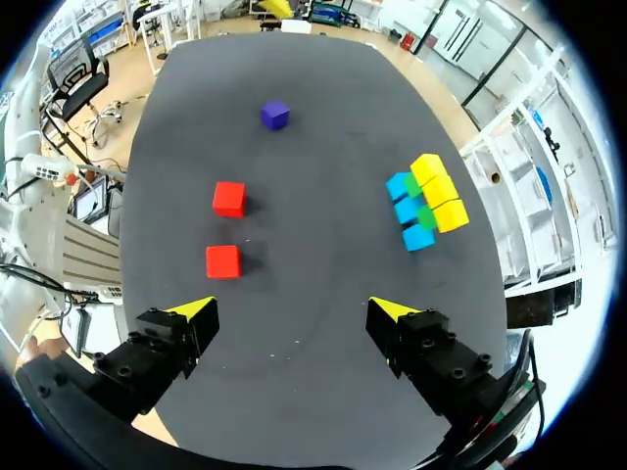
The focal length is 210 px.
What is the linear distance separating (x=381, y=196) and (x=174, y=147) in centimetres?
30.8

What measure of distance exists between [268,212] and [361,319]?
0.17 meters

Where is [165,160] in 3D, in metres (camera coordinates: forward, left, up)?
(0.236, 0.191, 0.096)

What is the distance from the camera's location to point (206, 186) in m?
0.23

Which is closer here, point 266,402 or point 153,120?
point 266,402

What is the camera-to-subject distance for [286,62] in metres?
0.35

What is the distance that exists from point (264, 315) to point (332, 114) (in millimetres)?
323

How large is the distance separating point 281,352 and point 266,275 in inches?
3.42

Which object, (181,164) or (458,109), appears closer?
(181,164)

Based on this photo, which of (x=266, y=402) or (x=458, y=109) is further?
(x=458, y=109)

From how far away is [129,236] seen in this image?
197 millimetres

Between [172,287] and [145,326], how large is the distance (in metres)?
0.16

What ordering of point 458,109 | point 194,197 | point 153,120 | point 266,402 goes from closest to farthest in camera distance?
point 266,402 → point 194,197 → point 153,120 → point 458,109

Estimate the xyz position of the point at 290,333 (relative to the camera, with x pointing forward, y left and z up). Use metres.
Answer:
(0.202, 0.010, -0.113)

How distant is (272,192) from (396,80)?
1.651 ft

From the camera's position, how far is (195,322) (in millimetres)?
79

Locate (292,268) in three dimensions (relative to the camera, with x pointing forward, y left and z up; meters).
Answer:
(0.224, 0.008, -0.045)

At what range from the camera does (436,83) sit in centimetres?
202.4

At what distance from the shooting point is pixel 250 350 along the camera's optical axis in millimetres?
188

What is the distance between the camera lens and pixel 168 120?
0.26m

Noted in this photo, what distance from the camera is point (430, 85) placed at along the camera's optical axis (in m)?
1.93

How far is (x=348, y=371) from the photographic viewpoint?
19.6cm

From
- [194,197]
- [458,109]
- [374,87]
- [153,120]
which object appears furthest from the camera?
[458,109]
